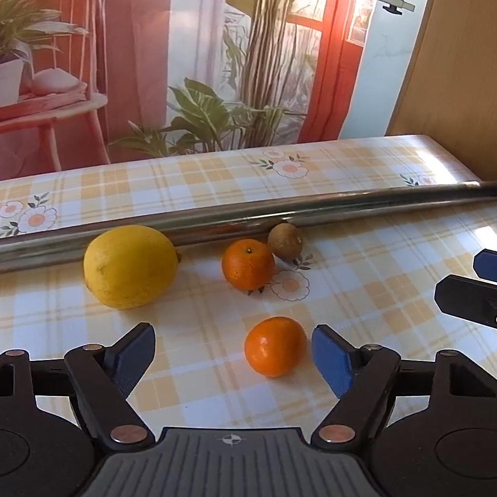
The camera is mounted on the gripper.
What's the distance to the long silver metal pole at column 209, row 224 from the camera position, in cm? 27.1cm.
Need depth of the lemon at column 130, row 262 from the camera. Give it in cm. 20.8cm.
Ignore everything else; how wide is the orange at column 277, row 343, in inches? 1.5in.
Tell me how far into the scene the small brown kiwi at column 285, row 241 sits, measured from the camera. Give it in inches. 10.6in.
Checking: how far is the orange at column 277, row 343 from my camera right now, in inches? 7.7in.
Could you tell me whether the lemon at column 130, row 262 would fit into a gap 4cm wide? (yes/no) No.
